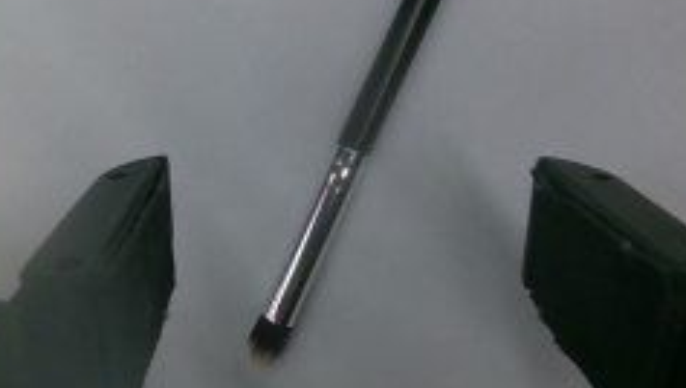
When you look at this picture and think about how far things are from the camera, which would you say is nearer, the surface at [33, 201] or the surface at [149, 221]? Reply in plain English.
The surface at [149, 221] is the nearer one.
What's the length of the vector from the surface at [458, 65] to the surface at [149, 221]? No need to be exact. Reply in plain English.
Roughly 3 inches.
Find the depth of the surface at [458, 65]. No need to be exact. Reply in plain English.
Roughly 5 inches.
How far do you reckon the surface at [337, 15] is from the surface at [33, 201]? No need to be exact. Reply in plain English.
I'd say 3 inches.
